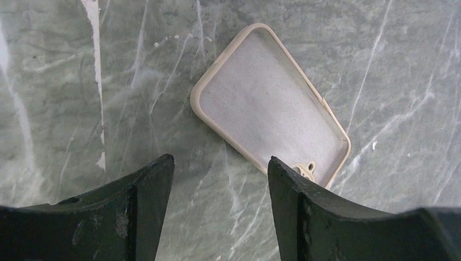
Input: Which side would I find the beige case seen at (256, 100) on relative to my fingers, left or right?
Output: Right, judging by the image.
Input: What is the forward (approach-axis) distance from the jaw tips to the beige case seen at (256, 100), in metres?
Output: Looks like 0.048 m.
